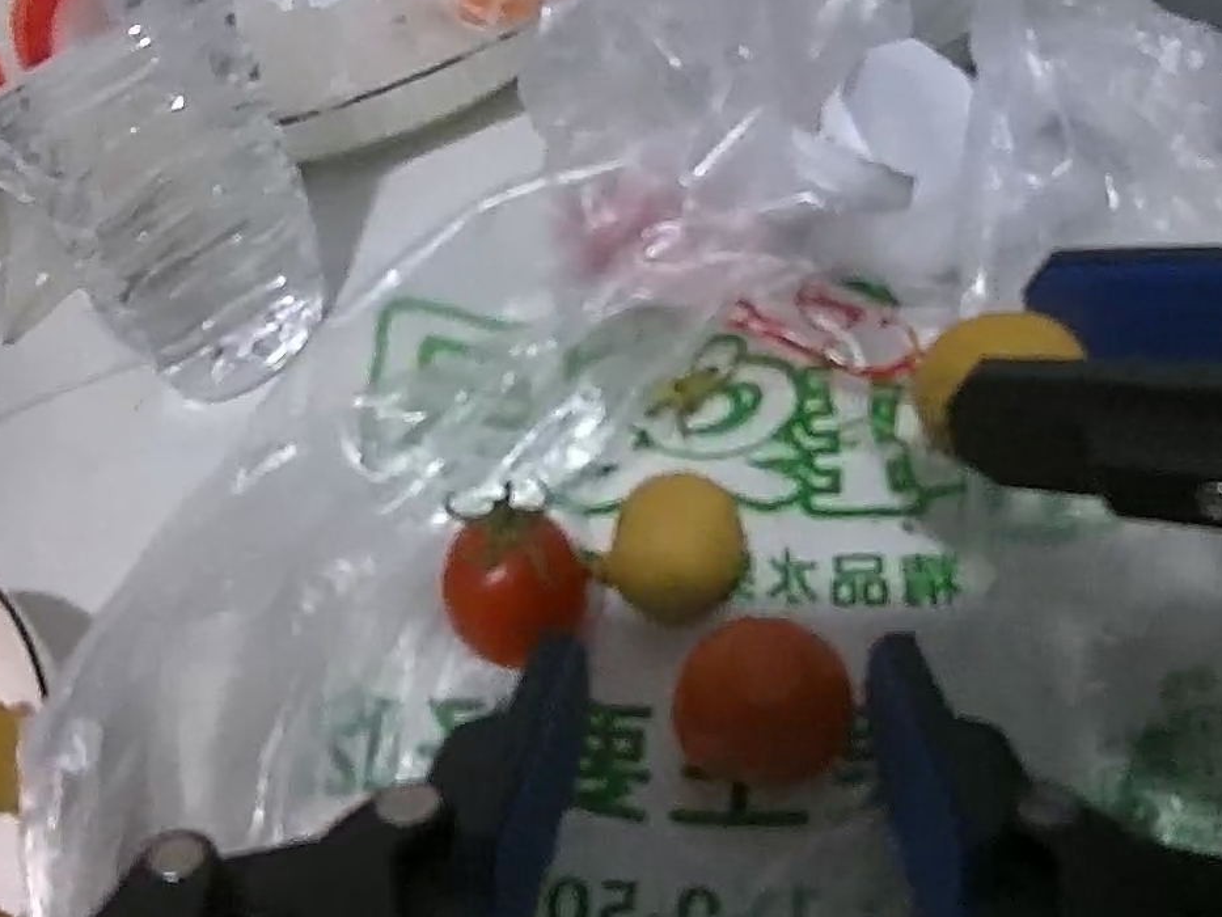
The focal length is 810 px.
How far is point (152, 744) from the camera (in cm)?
9.8
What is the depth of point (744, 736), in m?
0.112
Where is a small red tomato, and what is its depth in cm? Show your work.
Location: (512, 569)
Opposite edges: (450, 620), (570, 543)
Apparent size = √((570 − 450)² + (620 − 543)²) = 143 px
Real size ≈ 2.4 cm
Depth = focal length × real size ÷ apparent size = 810 × 2.4 ÷ 143 = 13.6 cm
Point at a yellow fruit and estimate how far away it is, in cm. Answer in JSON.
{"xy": [999, 332], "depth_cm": 10.9}
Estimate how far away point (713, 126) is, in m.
0.153
